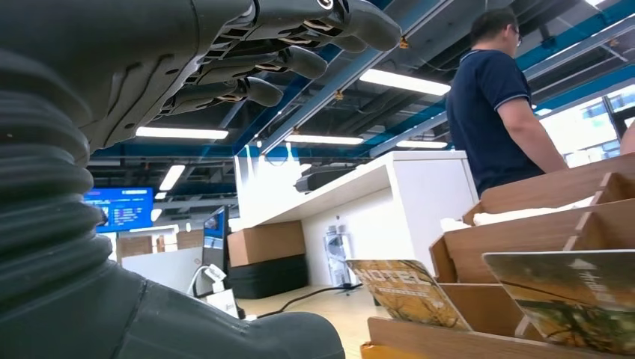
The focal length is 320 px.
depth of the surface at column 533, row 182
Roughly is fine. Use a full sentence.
The distance from the camera to the surface at column 533, row 182 comes out to 0.24 meters.

